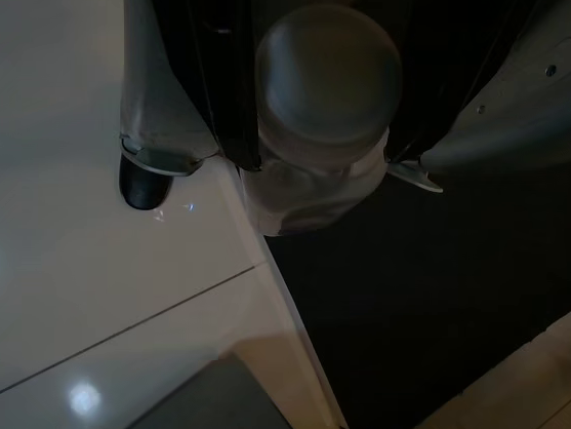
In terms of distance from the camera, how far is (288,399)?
0.65 m

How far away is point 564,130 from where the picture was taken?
0.22 meters

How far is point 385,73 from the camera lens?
0.278ft

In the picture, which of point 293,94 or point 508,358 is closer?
point 293,94

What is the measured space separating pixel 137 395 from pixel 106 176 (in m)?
0.31

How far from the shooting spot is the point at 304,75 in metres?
0.08

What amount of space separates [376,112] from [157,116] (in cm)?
15.5

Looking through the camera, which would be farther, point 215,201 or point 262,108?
point 215,201

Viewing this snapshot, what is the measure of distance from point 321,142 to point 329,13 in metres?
0.03

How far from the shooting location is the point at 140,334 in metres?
0.57

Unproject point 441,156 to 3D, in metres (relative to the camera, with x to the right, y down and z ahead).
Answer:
(0.118, -0.044, 0.307)

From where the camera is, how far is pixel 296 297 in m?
0.64

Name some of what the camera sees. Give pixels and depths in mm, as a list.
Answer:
- bottle (325, 120): 85 mm

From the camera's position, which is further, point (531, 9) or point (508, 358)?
point (508, 358)

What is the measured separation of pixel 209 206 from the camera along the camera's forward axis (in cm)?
60.1

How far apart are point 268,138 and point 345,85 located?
0.071 ft

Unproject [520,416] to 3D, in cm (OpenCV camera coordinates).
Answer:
(52.9, 45.4, 90.2)

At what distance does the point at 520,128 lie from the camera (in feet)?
0.78
